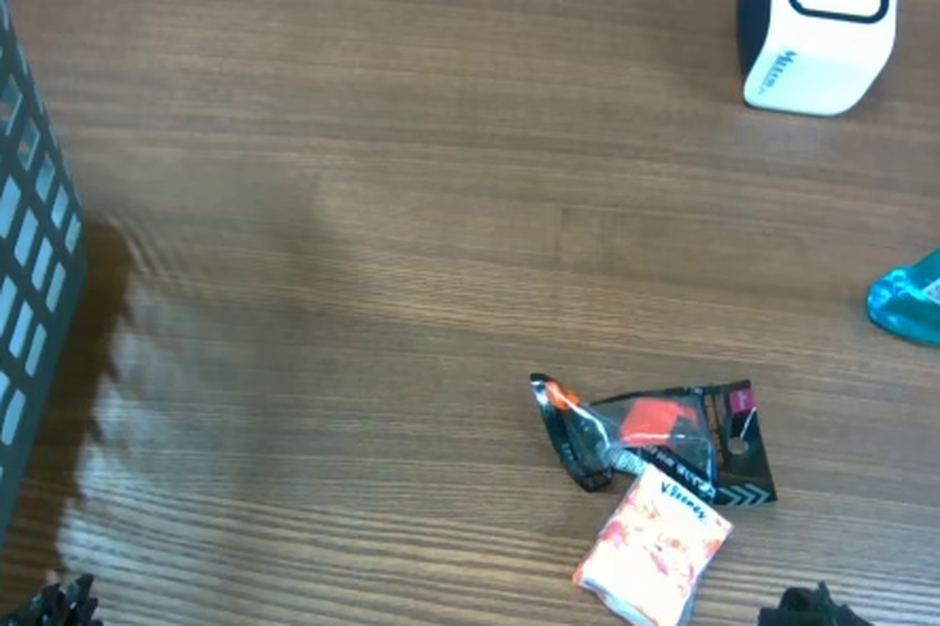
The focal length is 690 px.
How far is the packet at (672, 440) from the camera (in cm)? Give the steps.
Real size ≈ 12.6 cm
Opposite edges: (550, 436), (762, 443)
Apparent size = sqrt((762 - 550)^2 + (443 - 436)^2) = 212 px
Depth = focal length * real size / apparent size = 690 * 12.6 / 212 = 41.0 cm
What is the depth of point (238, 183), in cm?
45.4
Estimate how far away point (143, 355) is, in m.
0.402
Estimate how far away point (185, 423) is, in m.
0.388
